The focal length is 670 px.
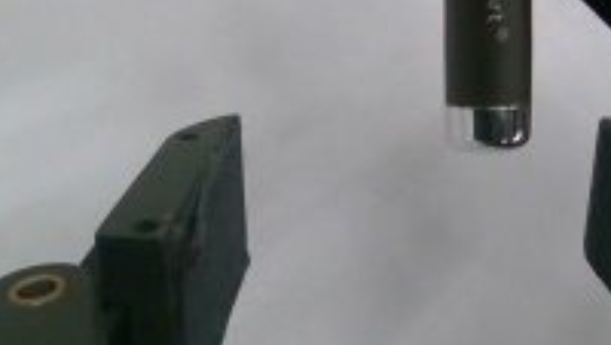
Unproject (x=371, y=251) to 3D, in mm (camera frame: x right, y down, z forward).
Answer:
(22, 26, 214)

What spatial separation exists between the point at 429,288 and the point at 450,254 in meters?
0.019

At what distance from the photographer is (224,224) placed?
0.317 feet

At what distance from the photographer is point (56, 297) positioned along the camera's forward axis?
70 millimetres

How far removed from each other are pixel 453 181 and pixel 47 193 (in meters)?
0.147

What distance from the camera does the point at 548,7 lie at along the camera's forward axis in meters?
0.387

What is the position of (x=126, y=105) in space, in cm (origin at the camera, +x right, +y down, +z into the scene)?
(-5.3, -2.0, 20.1)

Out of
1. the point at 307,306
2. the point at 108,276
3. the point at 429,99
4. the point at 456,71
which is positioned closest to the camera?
the point at 108,276

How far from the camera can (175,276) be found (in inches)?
2.97

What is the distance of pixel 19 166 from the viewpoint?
0.173 meters

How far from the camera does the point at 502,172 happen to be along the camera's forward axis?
0.272 meters

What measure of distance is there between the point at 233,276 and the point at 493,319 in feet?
0.482

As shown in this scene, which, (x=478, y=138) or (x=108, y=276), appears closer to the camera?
(x=108, y=276)

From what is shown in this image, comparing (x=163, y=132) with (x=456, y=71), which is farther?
(x=163, y=132)

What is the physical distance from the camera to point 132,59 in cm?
21.2

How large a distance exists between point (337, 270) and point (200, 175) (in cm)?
12.2

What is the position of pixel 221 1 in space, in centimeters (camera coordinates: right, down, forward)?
(-3.1, -6.3, 24.7)

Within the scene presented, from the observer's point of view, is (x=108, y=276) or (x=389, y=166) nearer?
(x=108, y=276)

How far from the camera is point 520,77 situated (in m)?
0.130

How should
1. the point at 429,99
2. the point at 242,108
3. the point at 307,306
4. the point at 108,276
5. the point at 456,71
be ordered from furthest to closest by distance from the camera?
the point at 429,99 > the point at 242,108 > the point at 307,306 > the point at 456,71 > the point at 108,276

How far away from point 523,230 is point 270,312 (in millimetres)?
122

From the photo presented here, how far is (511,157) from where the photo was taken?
0.281 m

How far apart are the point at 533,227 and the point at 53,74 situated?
0.184m
